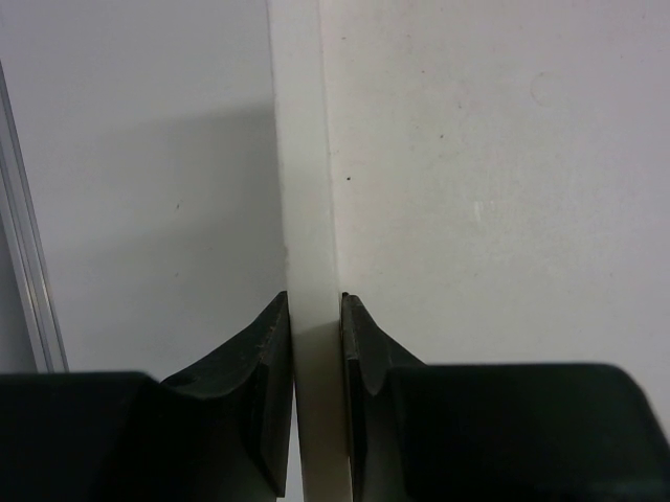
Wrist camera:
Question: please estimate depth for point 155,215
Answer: Point 155,215 has a depth from the camera of 39.5 centimetres.

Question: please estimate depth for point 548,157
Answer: Point 548,157 has a depth from the camera of 16.5 centimetres.

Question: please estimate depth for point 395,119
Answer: Point 395,119 has a depth from the camera of 15.9 centimetres.

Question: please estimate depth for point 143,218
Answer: Point 143,218 has a depth from the camera of 39.5 centimetres.

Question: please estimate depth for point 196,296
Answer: Point 196,296 has a depth from the camera of 39.8 centimetres.

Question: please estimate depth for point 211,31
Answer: Point 211,31 has a depth from the camera of 38.9 centimetres.

